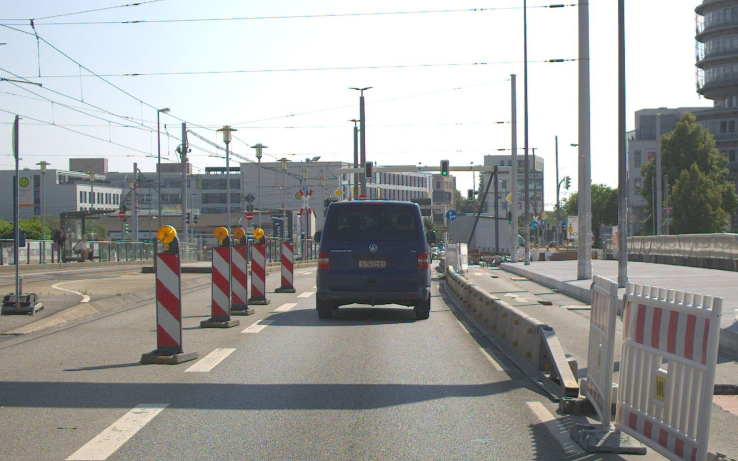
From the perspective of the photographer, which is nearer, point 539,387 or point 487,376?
point 539,387

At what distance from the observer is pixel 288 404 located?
42.4 ft

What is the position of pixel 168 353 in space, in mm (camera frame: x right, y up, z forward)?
(-2185, -1330, 16923)

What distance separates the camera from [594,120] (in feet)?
135

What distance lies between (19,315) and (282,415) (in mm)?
12011

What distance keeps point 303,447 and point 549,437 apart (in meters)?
1.86

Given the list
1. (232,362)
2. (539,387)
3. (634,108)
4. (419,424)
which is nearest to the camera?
(419,424)

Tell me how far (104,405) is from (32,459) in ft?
9.62

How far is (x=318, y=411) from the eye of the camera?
40.7 ft

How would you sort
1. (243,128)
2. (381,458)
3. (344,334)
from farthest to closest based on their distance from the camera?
(243,128)
(344,334)
(381,458)

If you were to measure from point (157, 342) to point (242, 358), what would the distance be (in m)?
2.25

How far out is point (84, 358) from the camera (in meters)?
17.1

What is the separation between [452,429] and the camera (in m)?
11.4

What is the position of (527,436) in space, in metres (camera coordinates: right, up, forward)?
(1.14, -1.47, 11.10)

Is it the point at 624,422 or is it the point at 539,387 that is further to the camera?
the point at 539,387

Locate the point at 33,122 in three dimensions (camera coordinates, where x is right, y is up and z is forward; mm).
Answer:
(-5136, 1648, 23884)

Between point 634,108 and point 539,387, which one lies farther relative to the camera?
point 634,108

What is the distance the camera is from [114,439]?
1071 centimetres

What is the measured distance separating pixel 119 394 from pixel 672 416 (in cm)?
588

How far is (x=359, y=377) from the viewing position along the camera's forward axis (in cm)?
1519

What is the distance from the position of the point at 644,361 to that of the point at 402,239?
14.4 meters

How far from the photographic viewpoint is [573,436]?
11082 millimetres

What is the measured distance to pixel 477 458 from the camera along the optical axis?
9.94 m
